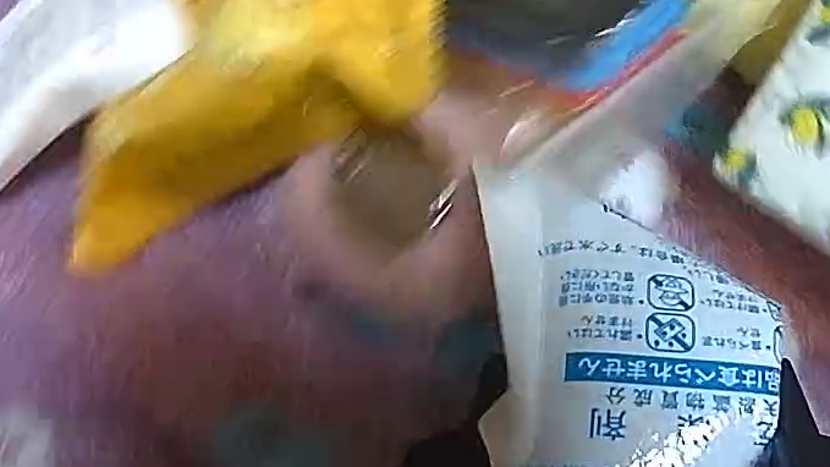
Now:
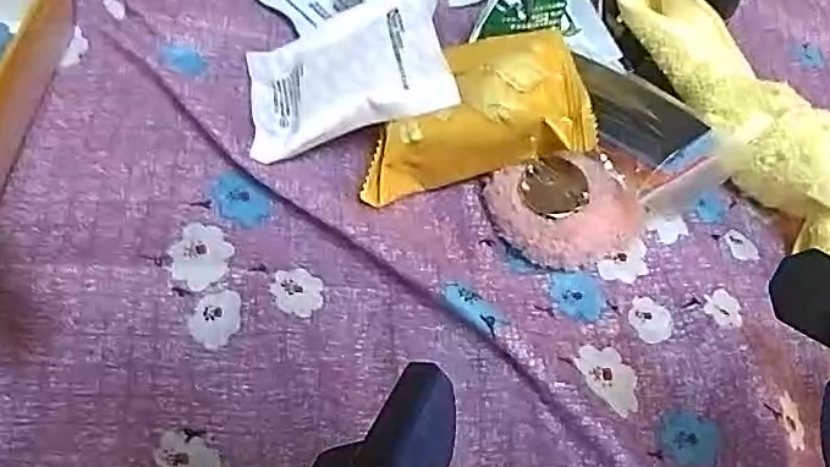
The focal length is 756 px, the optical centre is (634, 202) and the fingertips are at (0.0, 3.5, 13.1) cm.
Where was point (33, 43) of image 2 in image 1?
out of view
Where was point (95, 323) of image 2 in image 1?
out of view
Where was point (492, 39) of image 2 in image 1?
out of view
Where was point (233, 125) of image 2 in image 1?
out of view
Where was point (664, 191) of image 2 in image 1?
[587, 126]
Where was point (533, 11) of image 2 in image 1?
out of view
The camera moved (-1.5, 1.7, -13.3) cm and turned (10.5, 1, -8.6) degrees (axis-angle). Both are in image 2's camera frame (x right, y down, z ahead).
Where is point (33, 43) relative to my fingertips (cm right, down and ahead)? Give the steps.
In image 1: out of view, so can't triangulate
Estimated depth ≈ 19.6 cm
Right of the camera ≈ -20.9 cm
Down from the camera ≈ -5.5 cm
From the fingertips = (right, down, depth) - fingertips = (-20.9, -5.5, 19.6) - (0.0, 3.5, 13.1) = (-20.9, -9.0, 6.5) cm
Between the fingers? no
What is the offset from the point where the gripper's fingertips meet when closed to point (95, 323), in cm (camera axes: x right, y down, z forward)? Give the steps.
In image 1: out of view, so can't triangulate
Estimated depth ≈ 18.3 cm
Right of the camera ≈ -16.2 cm
Down from the camera ≈ 3.6 cm
From the fingertips = (right, down, depth) - fingertips = (-16.2, 3.6, 18.3) - (0.0, 3.5, 13.1) = (-16.2, 0.1, 5.2) cm
Between the fingers? no
